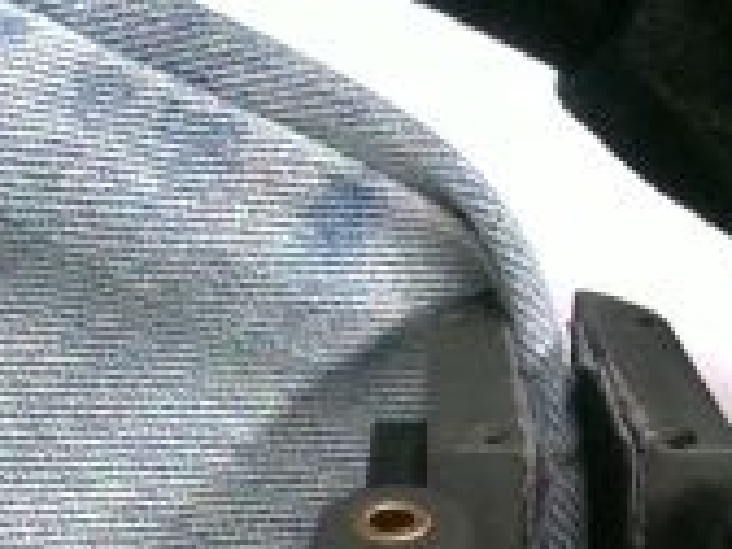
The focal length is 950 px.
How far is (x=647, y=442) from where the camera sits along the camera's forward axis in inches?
2.90

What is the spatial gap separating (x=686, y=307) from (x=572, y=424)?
0.122 metres

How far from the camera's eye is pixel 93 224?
0.309 ft

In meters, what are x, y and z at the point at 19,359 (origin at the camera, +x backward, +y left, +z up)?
(-0.093, 0.033, -0.008)

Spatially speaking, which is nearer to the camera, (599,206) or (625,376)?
(625,376)

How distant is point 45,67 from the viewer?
0.314ft

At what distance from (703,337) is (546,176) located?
5.0 centimetres

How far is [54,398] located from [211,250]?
2.1 cm

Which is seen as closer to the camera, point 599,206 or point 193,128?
point 193,128

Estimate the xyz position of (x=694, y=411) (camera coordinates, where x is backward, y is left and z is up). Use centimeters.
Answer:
(-7.8, -2.8, -1.2)

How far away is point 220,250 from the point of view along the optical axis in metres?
0.099

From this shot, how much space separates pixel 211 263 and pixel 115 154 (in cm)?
1.4

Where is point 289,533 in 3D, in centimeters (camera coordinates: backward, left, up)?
(-9.9, 0.8, -2.7)

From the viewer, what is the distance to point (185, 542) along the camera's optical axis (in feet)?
0.311

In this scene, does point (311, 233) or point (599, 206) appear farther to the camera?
point (599, 206)

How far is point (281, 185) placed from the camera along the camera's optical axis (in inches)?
4.04

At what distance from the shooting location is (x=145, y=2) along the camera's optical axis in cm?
9.9

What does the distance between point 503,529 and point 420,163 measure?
1.69 inches

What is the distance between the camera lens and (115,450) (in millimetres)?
95

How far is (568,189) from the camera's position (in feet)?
0.693

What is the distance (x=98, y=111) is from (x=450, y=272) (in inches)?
1.66
